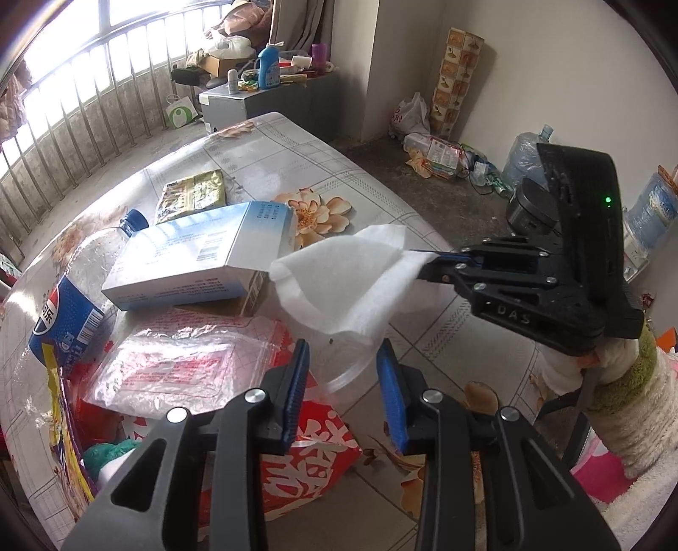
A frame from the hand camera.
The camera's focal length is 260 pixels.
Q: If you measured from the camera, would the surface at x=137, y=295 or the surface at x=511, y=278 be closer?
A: surface at x=511, y=278
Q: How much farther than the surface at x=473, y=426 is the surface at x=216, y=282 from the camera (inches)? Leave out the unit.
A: 3.1
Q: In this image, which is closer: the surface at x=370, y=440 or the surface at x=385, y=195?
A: surface at x=370, y=440
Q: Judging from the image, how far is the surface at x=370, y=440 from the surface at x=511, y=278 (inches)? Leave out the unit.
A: 5.3
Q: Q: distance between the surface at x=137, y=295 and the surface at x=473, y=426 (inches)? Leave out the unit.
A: 8.1
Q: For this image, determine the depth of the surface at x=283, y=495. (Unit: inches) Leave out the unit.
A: 2.9
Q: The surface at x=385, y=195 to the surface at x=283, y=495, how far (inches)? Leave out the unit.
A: 11.7
